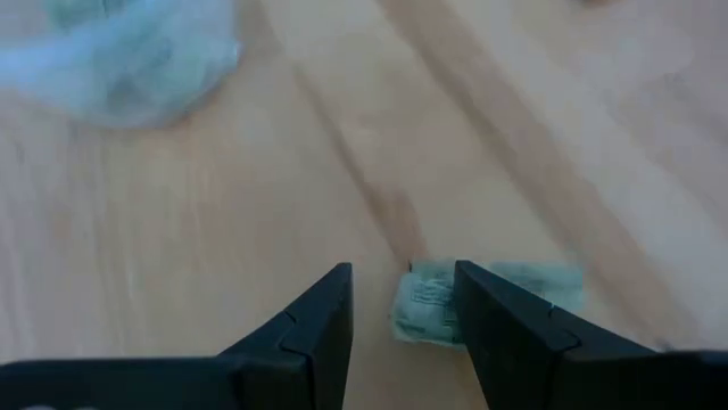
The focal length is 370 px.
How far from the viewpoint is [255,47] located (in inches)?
6.21

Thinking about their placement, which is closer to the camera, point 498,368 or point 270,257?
point 498,368

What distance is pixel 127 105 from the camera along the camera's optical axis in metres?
0.146

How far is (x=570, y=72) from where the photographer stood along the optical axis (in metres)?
0.138

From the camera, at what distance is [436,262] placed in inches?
4.53

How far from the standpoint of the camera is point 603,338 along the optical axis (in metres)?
0.062

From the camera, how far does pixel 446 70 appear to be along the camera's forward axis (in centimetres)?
14.3

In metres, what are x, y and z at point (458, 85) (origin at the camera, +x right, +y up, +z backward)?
(0.035, 0.047, -0.140)

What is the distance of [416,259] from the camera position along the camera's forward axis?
0.117 meters

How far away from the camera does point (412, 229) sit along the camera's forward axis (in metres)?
0.121

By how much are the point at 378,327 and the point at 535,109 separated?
9.5cm

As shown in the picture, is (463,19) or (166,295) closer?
(166,295)

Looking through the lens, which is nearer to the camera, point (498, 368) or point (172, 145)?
point (498, 368)

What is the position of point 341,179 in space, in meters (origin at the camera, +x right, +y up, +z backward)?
(-0.009, 0.010, -0.130)

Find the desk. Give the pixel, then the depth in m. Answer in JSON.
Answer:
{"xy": [229, 205], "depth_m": 0.131}

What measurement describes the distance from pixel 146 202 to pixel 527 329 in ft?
0.434

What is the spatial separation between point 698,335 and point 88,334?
184 mm

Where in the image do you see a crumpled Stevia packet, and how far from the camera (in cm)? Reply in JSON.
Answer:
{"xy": [431, 306], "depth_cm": 10.7}

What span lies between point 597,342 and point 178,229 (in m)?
0.126
